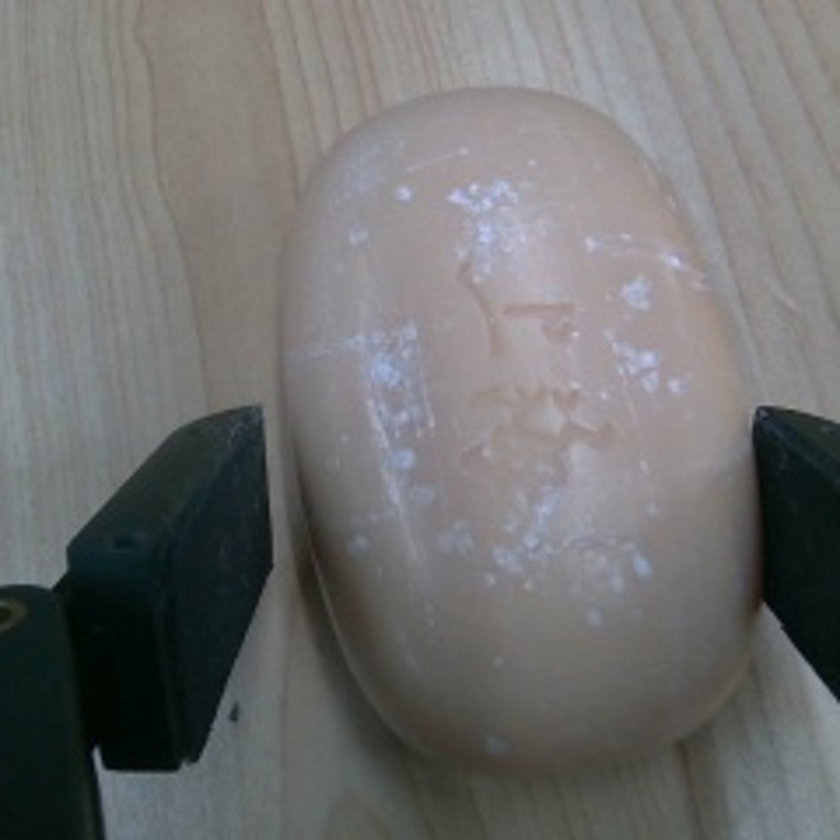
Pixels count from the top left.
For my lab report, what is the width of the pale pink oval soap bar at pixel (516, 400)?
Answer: around 0.048 m
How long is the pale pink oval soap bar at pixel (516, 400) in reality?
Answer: around 0.077 m
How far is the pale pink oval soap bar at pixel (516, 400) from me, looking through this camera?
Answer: around 0.077 m
